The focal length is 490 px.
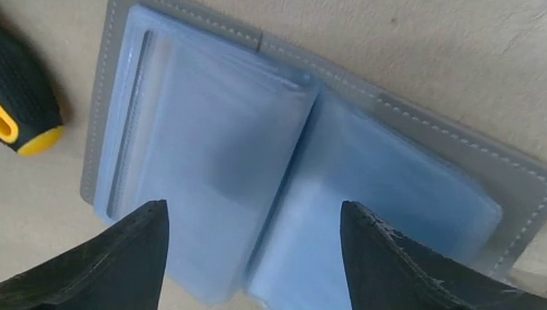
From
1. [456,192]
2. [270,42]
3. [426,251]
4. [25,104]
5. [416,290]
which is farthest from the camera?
[25,104]

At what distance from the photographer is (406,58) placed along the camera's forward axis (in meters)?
0.147

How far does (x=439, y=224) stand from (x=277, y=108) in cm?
5.8

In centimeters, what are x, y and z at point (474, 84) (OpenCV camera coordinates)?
(5.9, -2.1, 14.3)

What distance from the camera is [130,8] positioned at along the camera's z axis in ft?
0.570

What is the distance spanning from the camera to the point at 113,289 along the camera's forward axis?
0.299 ft

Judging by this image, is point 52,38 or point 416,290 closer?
point 416,290

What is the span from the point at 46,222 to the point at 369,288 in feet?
0.615

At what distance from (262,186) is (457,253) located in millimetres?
63

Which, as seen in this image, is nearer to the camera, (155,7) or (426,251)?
(426,251)

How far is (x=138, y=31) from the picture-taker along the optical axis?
0.163 m

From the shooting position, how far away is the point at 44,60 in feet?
0.652

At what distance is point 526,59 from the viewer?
13.6 cm

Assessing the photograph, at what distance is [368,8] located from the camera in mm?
145

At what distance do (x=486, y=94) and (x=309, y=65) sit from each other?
5.4 cm

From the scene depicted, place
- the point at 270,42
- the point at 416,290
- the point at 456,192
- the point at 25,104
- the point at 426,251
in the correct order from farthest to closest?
the point at 25,104
the point at 270,42
the point at 456,192
the point at 426,251
the point at 416,290

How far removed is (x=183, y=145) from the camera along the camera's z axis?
0.169 meters

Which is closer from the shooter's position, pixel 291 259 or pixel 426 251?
pixel 426 251

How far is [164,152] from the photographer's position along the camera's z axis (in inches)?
6.86

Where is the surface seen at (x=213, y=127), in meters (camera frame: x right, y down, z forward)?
(-0.020, -0.009, 0.161)

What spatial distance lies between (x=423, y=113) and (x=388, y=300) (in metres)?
0.073

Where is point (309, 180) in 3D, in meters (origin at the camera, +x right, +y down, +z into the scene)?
(0.012, 0.008, 0.162)

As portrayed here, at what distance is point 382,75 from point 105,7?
4.15 inches
